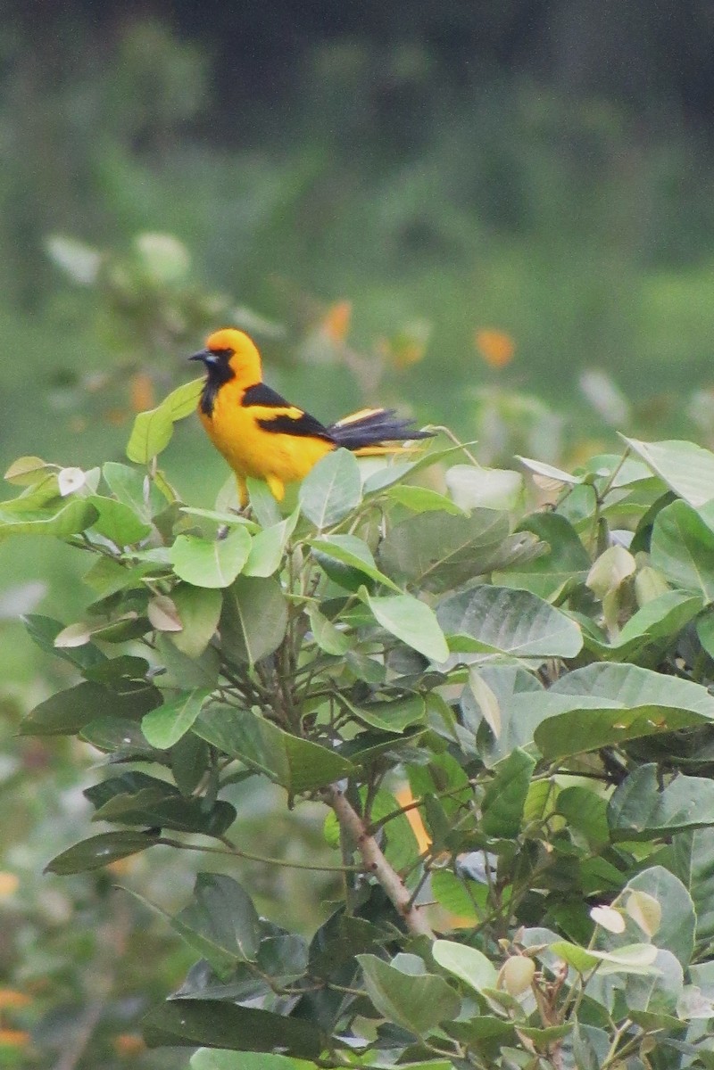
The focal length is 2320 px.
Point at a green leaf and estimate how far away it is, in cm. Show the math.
Pixel: (230, 1028)
Opposite edges: (145, 1017), (325, 1037)
Size in pixels = √((325 - 145)² + (1037 - 1017)²) = 181 px
True size ≈ 14.1 cm
Distance = focal length × true size / size in pixels = 2320 × 14.1 / 181 = 180.7 cm
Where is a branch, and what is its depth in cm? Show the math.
Pixel: (377, 861)
Opposite edges: (328, 787), (429, 938)
Size in pixels = √((429 - 328)² + (938 - 787)²) = 182 px
True size ≈ 14.2 cm
Distance = focal length × true size / size in pixels = 2320 × 14.2 / 182 = 181.0 cm
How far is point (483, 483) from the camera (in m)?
1.897
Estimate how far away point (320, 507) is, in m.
1.774
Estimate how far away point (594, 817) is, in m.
1.800
